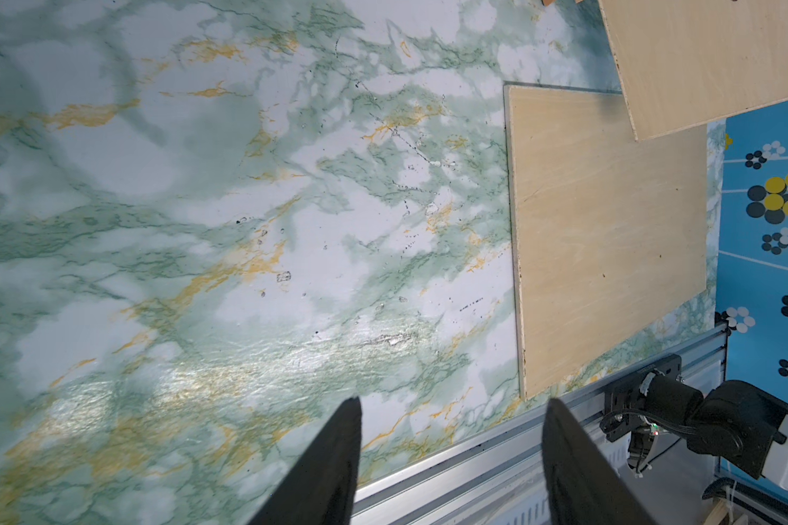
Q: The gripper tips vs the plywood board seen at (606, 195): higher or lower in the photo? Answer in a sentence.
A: The gripper tips are lower in the photo.
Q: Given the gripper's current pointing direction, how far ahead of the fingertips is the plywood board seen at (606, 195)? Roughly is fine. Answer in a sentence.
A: For the fingertips to be even with the plywood board seen at (606, 195), the arm must advance 34 centimeters.
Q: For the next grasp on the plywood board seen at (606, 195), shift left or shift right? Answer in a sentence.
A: Aligning the TCP with the plywood board seen at (606, 195) requires a shift to the right.
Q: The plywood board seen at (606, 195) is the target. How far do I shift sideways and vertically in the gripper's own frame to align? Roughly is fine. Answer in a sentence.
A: To line the gripper up with the plywood board seen at (606, 195) in its own frame, it should move 20 centimeters right and 9 centimeters down.
